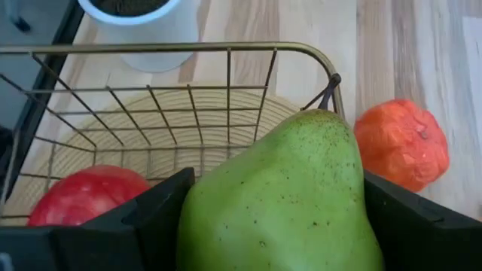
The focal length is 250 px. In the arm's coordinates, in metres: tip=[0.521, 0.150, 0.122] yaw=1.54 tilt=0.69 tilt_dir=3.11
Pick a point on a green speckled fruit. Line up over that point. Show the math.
Green speckled fruit: pixel (279, 187)
Going straight down, the gripper lands at: (266, 178)
Offset right in the image ≈ -0.001 m
Offset up in the image ≈ -0.009 m
Image right, in the arm's axes = (cos(yaw), sin(yaw)) = (cos(1.54), sin(1.54)) = (0.031, 1.000)
Image up, in the arm's axes = (-sin(yaw), cos(yaw)) = (-1.000, 0.031)
Move = offset right * image right + offset up * image up = -0.001 * (0.031, 1.000) + (-0.009) * (-1.000, 0.031) = (0.009, -0.001) m
New position = tip + move = (0.521, 0.150) + (0.009, -0.001) = (0.530, 0.149) m
Length of the move = sqrt(0.009^2 + (-0.001)^2) = 0.009 m
Lined up already (within 0.02 m)? 0.009 < 0.02, so yes
